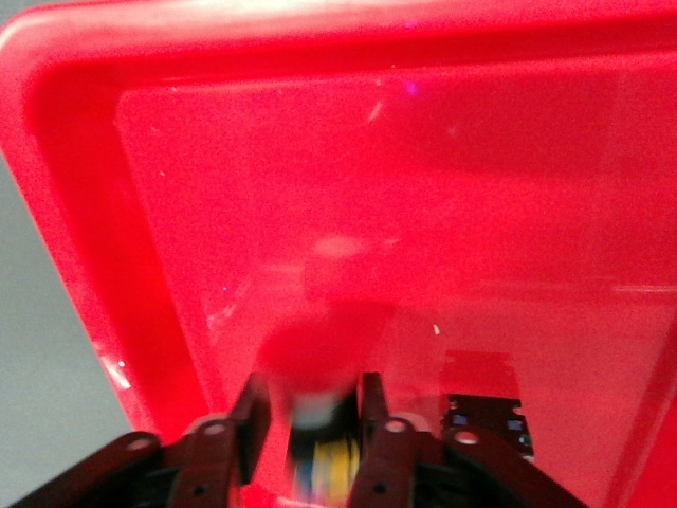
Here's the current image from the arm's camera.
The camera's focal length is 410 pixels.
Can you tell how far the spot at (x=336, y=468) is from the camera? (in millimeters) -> Looks like 135 millimeters.
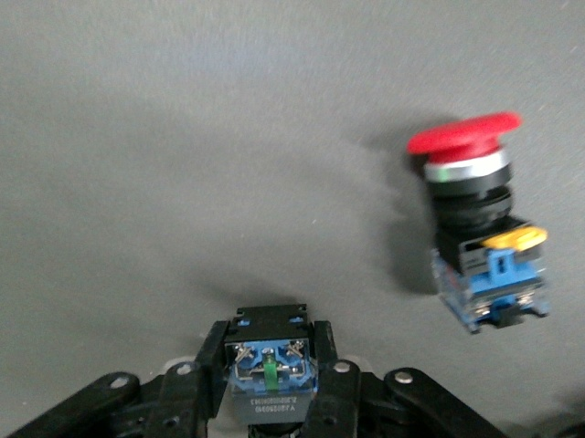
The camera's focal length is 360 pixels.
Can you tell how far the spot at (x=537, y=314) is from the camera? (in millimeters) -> Looks like 129 millimeters.
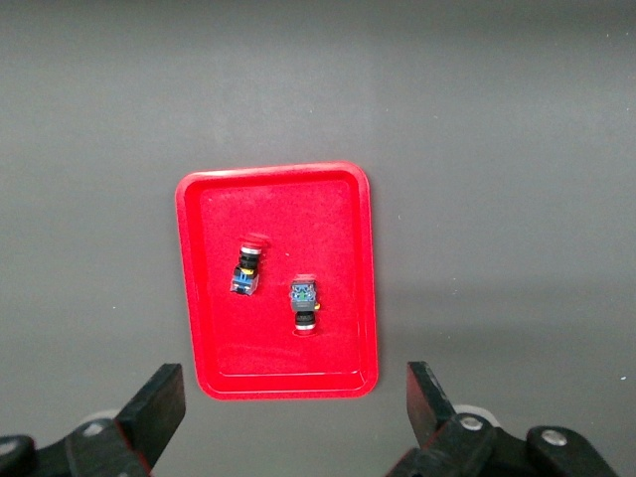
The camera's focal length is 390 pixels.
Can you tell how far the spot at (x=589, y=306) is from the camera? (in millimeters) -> Looks like 537 millimeters.
